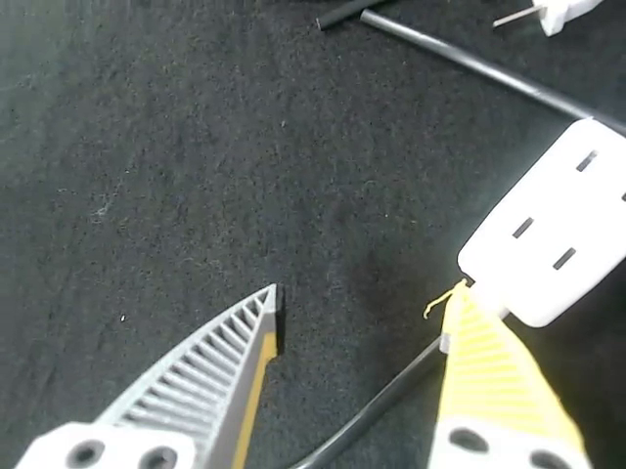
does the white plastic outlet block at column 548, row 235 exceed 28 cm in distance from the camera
Nope
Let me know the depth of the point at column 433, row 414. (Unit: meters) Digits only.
0.135
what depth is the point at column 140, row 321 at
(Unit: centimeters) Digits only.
18.5
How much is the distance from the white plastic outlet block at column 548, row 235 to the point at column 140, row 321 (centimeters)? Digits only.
15.3
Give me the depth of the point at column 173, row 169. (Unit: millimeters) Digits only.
193
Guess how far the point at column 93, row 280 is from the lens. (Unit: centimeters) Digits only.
20.0
